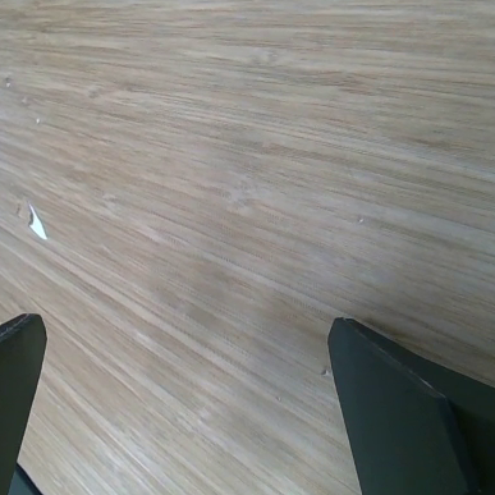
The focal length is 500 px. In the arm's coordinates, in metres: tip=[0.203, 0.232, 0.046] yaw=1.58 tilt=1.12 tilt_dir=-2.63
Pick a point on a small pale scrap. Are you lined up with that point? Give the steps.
Small pale scrap: pixel (35, 224)
Spot straight below the gripper: (255, 326)
Gap right in the image ≈ -0.151 m
Gap up in the image ≈ 0.048 m
Image right, in the arm's axes = (cos(yaw), sin(yaw)) = (cos(1.58), sin(1.58)) = (-0.009, 1.000)
Image up, in the arm's axes = (-sin(yaw), cos(yaw)) = (-1.000, -0.009)
Move = gap right · image right + gap up · image up = -0.151 · (-0.009, 1.000) + 0.048 · (-1.000, -0.009) = (-0.047, -0.151) m
New position = tip + move = (0.203, 0.232) + (-0.047, -0.151) = (0.156, 0.081) m
Distance to move = √((-0.047)² + (-0.151)²) = 0.158 m
Lined up (within 0.02 m)? 0.158 ≥ 0.02, so no
